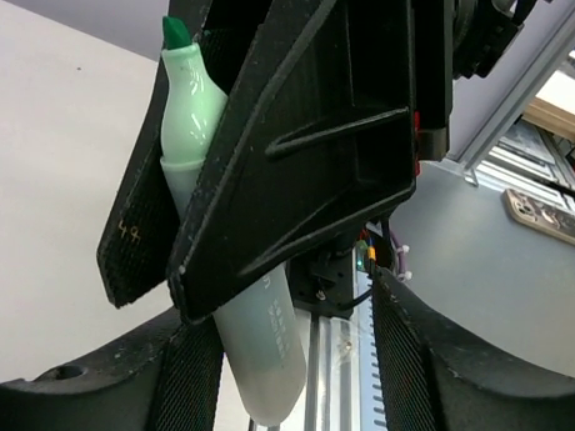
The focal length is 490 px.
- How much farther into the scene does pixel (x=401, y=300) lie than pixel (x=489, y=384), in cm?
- 5.0 centimetres
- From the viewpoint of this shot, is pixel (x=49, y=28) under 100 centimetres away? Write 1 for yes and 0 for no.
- 1
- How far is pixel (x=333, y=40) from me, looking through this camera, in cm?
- 12.1 centimetres
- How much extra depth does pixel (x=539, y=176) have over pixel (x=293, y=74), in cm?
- 78.1 centimetres
